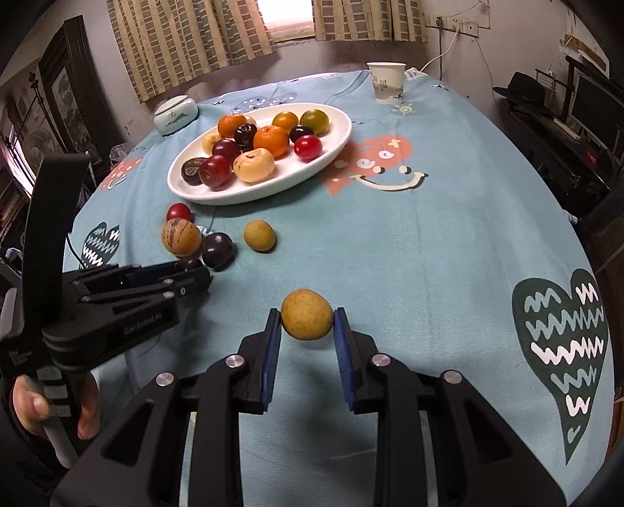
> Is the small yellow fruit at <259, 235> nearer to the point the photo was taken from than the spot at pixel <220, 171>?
Yes.
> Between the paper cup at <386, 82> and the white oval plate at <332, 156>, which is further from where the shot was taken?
The paper cup is more distant.
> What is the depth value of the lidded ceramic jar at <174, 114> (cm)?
Roughly 49.3 centimeters from the viewpoint.
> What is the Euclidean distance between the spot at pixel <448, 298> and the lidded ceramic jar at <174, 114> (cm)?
Approximately 70.8 centimeters.
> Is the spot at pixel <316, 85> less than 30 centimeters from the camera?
No.
